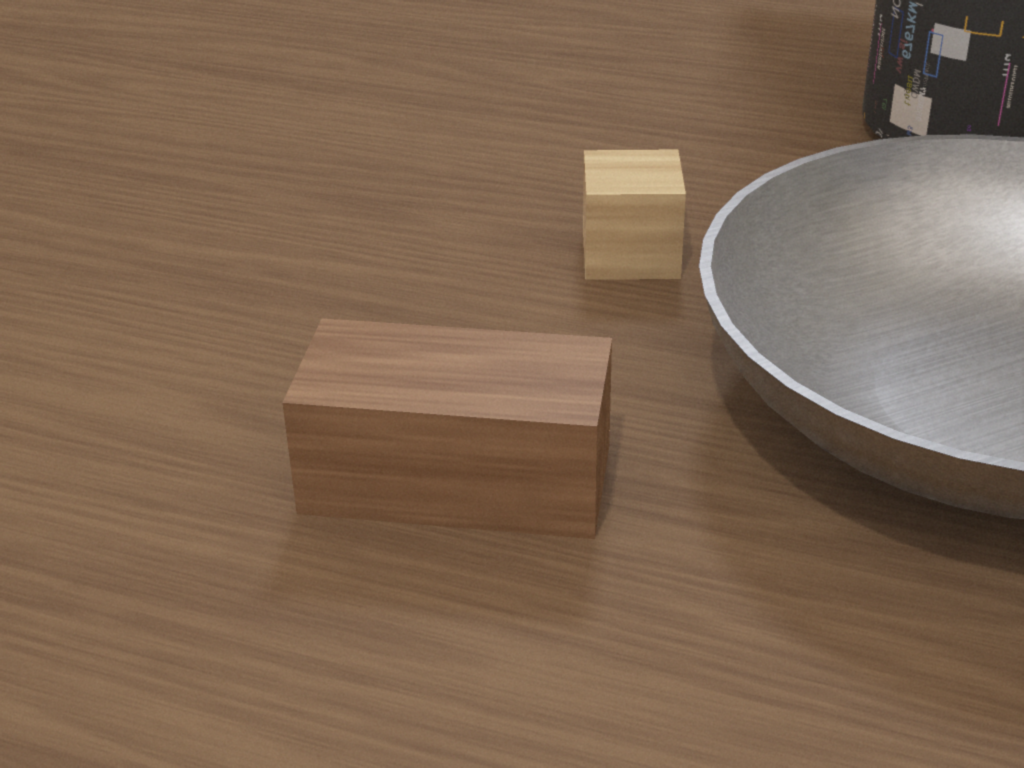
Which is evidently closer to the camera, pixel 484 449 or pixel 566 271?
pixel 484 449

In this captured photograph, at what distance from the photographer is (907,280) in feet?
1.505

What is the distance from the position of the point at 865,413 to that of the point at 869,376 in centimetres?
1.9

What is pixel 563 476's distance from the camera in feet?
1.203

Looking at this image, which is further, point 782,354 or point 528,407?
point 782,354

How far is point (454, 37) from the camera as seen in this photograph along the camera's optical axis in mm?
647

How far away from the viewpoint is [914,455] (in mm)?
340

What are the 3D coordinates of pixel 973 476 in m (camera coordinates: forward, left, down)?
(0.336, -0.103, 0.021)

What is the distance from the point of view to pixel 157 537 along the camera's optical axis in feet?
1.247

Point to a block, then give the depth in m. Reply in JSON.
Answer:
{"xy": [633, 214], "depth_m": 0.466}

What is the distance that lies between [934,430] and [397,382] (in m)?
0.146

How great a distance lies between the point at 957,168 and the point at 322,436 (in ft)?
0.730

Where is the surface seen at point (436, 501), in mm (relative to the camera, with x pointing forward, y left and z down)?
(377, 19, 29)

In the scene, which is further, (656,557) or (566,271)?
(566,271)

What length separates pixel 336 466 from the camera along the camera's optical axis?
0.376 m

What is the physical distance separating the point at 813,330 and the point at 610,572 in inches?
4.46

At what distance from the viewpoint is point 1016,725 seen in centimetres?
32.5

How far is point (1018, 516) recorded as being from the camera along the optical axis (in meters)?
0.351
